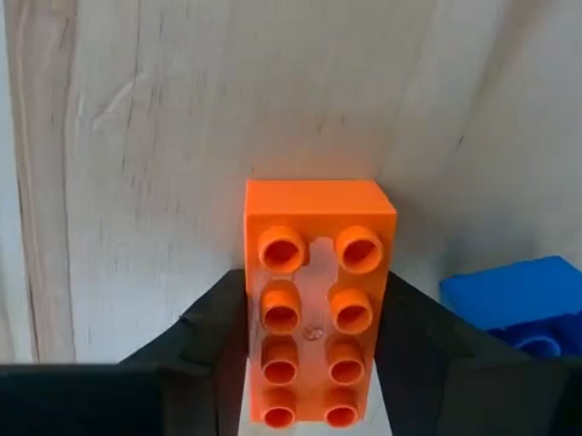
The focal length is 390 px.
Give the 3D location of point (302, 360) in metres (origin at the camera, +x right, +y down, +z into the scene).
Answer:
(0.003, 0.033, 0.091)

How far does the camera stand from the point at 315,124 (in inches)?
3.63

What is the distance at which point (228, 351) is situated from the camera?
0.07m

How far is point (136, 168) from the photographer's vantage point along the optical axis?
3.69 inches

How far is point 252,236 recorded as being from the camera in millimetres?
79

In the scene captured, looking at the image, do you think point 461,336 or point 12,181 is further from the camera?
point 12,181

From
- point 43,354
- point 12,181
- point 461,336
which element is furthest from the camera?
point 43,354

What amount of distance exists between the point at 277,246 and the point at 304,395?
0.04 meters

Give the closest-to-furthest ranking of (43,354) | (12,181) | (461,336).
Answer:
(461,336) < (12,181) < (43,354)

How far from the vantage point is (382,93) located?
90mm

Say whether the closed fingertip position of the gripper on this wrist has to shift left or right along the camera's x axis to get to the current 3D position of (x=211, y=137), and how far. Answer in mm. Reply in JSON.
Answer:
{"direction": "left", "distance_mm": 24}

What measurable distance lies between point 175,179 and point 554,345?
3.82 inches

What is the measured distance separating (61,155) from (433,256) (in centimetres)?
9.9

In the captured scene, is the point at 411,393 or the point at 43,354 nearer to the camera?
the point at 411,393

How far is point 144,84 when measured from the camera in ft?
0.28

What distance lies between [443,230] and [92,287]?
0.320 ft

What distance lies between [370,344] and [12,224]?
9.4 centimetres

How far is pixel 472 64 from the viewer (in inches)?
3.51

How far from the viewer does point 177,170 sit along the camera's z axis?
0.10 meters

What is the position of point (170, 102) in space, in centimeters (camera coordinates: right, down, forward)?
(-2.7, -2.6, 8.8)

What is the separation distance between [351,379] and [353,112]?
6.1 cm

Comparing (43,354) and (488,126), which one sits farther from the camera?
(43,354)

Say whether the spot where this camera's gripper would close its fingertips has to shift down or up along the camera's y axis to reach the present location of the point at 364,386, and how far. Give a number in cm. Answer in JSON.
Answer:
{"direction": "down", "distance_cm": 2.1}

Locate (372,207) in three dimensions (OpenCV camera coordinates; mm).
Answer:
(16, -2, 81)

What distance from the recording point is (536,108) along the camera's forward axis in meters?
0.09

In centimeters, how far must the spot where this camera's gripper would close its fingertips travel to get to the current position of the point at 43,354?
8.5

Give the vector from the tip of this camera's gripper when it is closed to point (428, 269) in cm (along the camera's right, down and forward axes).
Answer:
(3.3, -0.6, 0.1)
